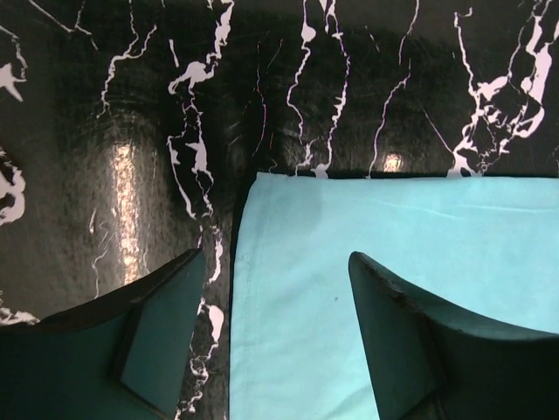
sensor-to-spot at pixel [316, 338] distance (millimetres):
226
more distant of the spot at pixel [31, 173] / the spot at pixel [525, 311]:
spot at pixel [525, 311]
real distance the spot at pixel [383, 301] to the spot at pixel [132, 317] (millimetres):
69
